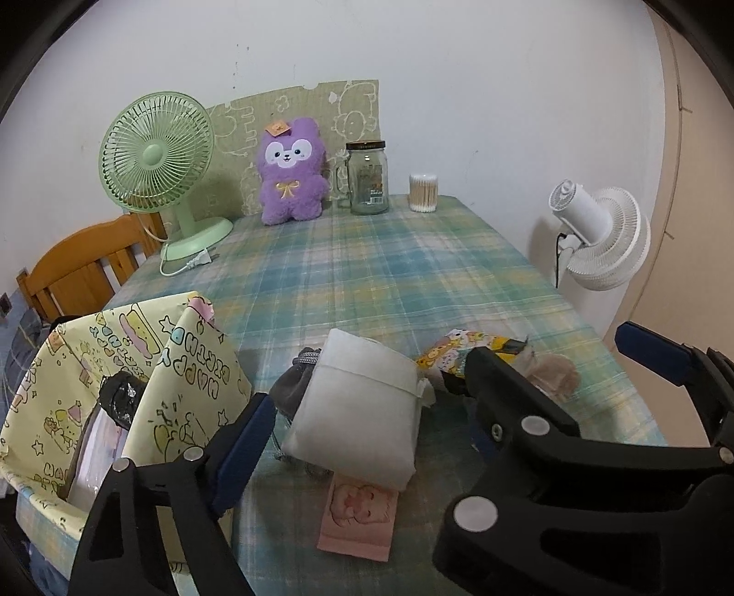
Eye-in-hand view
The distance between the camera and point (330, 156) comes out to 52.6 centimeters.
By my estimate, point (166, 331) is 15.5 centimeters from the camera.
Of point (545, 212) and point (530, 122), the one nearer the lens is point (530, 122).
Of point (325, 415) and point (397, 106), the camera is farther from point (397, 106).
The real-world distance between point (330, 156) and point (530, 122) is approximately 50.4 centimeters.
As the crow flies, point (397, 106) to point (545, 212) is 49.9 centimeters.
Point (448, 179) lies at roughly 58.4 centimeters from the camera.
